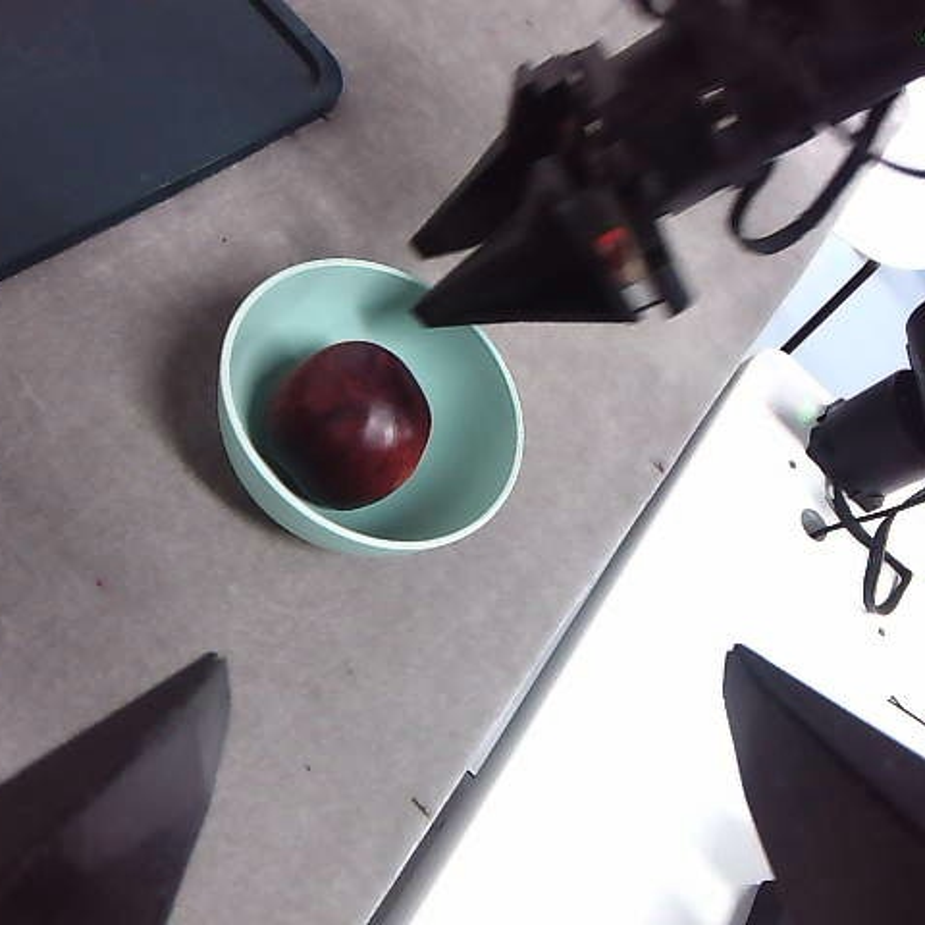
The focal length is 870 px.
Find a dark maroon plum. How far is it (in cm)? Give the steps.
Location: (351, 413)
Edges: (304, 361), (391, 491)
Size in the image = √((391 − 304)² + (491 − 361)²) = 156 px
Real size ≈ 5.9 cm
Depth = focal length × real size ÷ size in the image = 870 × 5.9 ÷ 156 = 32.9 cm
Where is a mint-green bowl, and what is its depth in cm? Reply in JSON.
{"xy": [320, 303], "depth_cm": 35.9}
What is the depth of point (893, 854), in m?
0.080
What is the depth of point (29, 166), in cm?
34.8
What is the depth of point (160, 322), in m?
0.354
